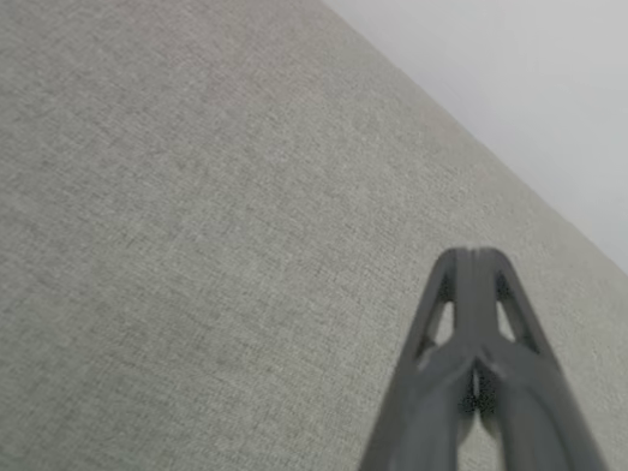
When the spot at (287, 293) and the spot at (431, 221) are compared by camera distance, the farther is the spot at (431, 221).
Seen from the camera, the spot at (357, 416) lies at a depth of 9.0 inches.
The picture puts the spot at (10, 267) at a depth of 7.7 inches.
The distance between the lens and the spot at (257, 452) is 8.0 inches.
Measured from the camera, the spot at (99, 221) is 8.6 inches away.
